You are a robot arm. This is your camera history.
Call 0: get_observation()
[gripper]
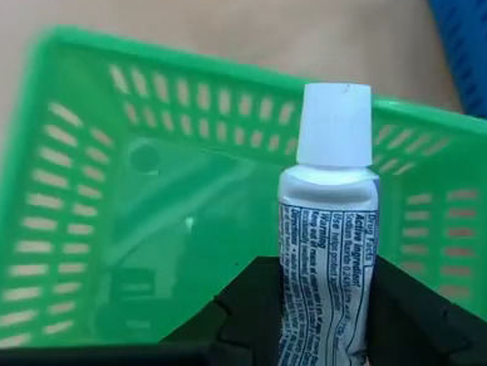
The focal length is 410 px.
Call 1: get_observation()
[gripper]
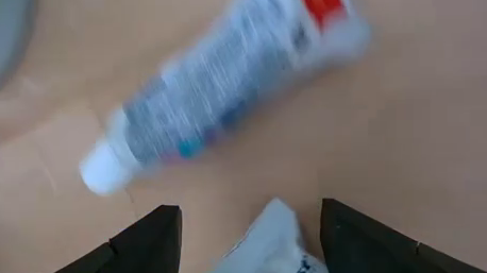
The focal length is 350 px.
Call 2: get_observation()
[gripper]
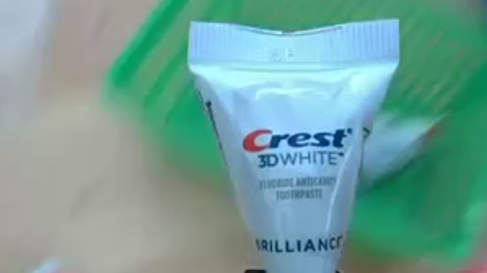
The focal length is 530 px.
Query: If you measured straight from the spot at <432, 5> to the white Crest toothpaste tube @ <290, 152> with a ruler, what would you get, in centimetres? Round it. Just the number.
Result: 19
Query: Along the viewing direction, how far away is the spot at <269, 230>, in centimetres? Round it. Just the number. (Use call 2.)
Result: 8
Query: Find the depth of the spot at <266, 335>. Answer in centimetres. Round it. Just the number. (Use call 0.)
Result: 7
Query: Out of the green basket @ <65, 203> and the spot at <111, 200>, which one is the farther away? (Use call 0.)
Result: spot at <111, 200>
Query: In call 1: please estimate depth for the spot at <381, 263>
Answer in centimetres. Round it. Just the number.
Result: 7
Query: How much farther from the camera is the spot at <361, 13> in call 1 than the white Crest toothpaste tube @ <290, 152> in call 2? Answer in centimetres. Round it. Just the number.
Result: 2
